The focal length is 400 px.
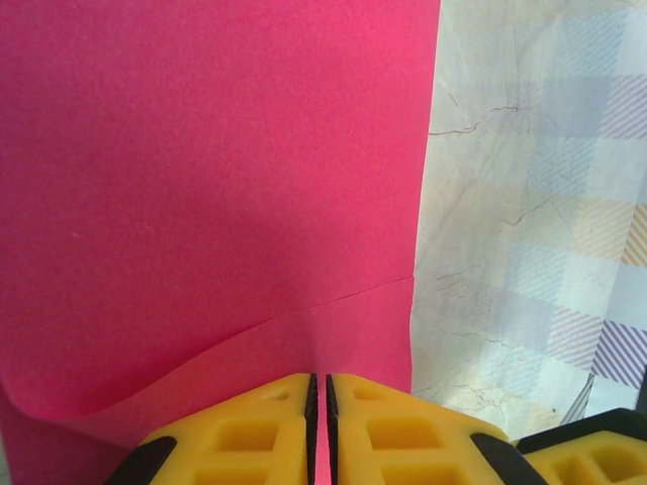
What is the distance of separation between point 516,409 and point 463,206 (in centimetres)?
20.0

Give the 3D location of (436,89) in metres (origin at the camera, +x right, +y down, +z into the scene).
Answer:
(0.032, -0.042, 0.108)

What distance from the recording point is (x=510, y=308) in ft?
0.663

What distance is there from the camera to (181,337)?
67 mm

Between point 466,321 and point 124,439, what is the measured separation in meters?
0.135

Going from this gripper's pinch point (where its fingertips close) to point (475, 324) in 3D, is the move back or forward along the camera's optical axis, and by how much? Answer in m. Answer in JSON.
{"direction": "forward", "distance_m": 0.078}

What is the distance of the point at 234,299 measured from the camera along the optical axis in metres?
0.073

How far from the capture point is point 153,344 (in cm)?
6.3

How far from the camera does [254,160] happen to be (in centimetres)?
7.0

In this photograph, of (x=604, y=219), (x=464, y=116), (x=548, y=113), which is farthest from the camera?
(x=604, y=219)

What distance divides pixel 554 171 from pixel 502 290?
0.241 ft

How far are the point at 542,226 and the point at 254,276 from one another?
19.2cm

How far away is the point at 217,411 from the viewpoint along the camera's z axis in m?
0.071

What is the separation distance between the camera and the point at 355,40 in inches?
3.19

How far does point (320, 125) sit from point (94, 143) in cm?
4.2

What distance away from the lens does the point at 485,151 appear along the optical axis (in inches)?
5.49

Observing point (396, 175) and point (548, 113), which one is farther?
point (548, 113)

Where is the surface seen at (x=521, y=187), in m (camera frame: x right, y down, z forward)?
(0.090, -0.025, 0.175)

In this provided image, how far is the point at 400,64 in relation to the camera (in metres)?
0.094

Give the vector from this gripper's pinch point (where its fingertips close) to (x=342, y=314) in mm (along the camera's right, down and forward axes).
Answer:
(5, -18, 5)

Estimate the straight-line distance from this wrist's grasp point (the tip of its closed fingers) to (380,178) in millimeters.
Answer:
53

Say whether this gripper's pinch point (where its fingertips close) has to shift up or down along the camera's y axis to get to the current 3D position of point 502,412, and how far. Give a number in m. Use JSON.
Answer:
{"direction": "down", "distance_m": 0.069}

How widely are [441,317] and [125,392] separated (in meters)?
0.111

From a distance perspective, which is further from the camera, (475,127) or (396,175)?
(475,127)

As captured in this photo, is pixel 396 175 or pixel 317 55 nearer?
pixel 317 55

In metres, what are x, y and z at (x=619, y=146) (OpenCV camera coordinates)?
(0.250, -0.081, 0.326)

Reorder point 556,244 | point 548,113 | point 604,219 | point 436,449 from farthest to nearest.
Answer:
1. point 604,219
2. point 556,244
3. point 548,113
4. point 436,449
